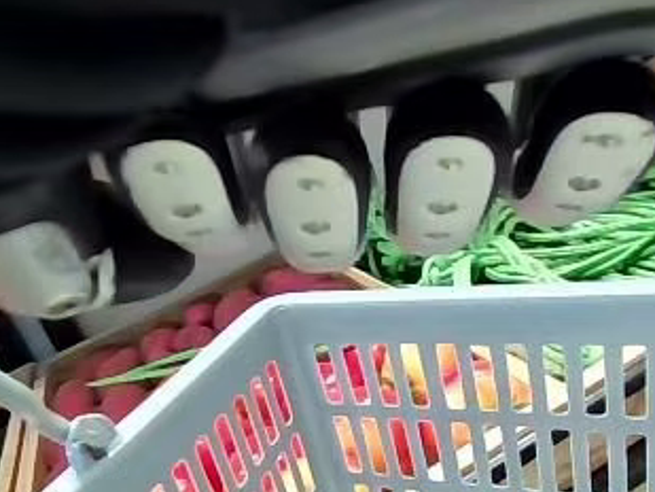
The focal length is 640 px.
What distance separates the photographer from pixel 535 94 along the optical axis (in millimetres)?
80

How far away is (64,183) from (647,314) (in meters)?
0.243

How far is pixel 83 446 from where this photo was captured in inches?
9.25

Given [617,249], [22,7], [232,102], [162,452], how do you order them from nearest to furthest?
1. [22,7]
2. [232,102]
3. [162,452]
4. [617,249]

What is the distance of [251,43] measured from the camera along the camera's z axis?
0.226 feet

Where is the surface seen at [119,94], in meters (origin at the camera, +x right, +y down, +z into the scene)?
(-0.021, -0.015, 0.065)

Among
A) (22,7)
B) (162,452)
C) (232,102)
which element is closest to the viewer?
(22,7)

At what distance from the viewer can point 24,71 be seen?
0.197 ft

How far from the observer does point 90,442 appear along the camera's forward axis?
0.775 feet

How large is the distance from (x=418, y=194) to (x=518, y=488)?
10.79 inches

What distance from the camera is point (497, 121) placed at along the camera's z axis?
0.259ft

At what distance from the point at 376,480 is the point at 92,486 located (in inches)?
5.87

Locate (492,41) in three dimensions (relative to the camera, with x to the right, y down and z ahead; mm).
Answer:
(18, -22, 69)

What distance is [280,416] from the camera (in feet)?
1.053

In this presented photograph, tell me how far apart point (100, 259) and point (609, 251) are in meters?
0.644

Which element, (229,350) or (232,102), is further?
(229,350)

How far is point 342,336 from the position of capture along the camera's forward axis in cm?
32.7

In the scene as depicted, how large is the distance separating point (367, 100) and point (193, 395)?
0.711 ft

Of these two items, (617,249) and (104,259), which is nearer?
(104,259)

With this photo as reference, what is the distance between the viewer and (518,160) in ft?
0.295

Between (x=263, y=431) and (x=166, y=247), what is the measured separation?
0.228m

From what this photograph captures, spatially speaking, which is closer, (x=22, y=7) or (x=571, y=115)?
(x=22, y=7)

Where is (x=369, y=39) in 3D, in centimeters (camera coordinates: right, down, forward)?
(0.4, -2.2, 6.8)
